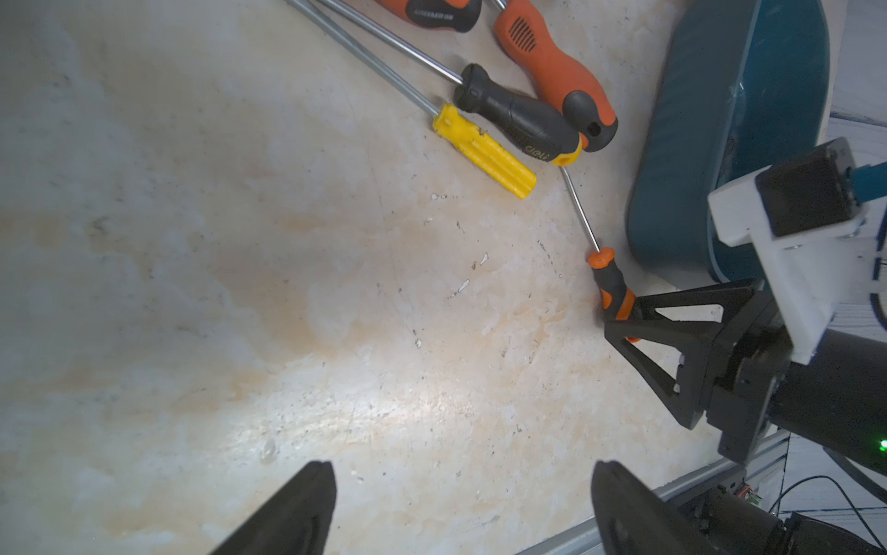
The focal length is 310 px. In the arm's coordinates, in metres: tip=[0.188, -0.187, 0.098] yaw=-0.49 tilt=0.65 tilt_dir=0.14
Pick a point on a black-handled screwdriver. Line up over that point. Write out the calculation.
Black-handled screwdriver: pixel (534, 126)
Where the gripper would land: (370, 376)
Offset right in the image ≈ 0.091 m
Offset up in the image ≈ 0.130 m
Image right, in the arm's axes = (cos(yaw), sin(yaw)) = (cos(-0.49), sin(-0.49)) = (0.882, -0.471)
Image up, in the arm's axes = (-sin(yaw), cos(yaw)) = (0.471, 0.882)
Move = offset right × image right + offset up × image up = 0.091 × (0.882, -0.471) + 0.130 × (0.471, 0.882) = (0.141, 0.072) m
Target = tip + move = (0.188, -0.187) + (0.141, 0.072) = (0.329, -0.115) m
Distance to move = √(0.141² + 0.072²) = 0.158 m
Lined up before the move (within 0.02 m)? 0.158 ≥ 0.02, so no
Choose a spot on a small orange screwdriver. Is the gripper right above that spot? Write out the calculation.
Small orange screwdriver: pixel (617, 297)
Where the gripper would land: (370, 376)
Offset right in the image ≈ 0.188 m
Offset up in the image ≈ 0.031 m
Image right, in the arm's axes = (cos(yaw), sin(yaw)) = (cos(-0.49), sin(-0.49)) = (0.882, -0.471)
Image up, in the arm's axes = (-sin(yaw), cos(yaw)) = (0.471, 0.882)
Move = offset right × image right + offset up × image up = 0.188 × (0.882, -0.471) + 0.031 × (0.471, 0.882) = (0.180, -0.061) m
Target = tip + move = (0.188, -0.187) + (0.180, -0.061) = (0.368, -0.248) m
Distance to move = √(0.180² + (-0.061)²) = 0.190 m
Lined up (within 0.02 m)? 0.190 ≥ 0.02, so no
